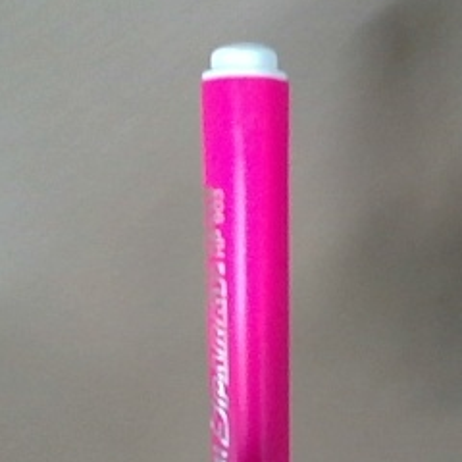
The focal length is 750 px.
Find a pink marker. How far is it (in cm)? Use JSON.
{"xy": [243, 85], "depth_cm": 12.3}
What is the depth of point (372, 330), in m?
0.247
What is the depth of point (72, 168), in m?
0.235
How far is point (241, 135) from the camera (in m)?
0.125
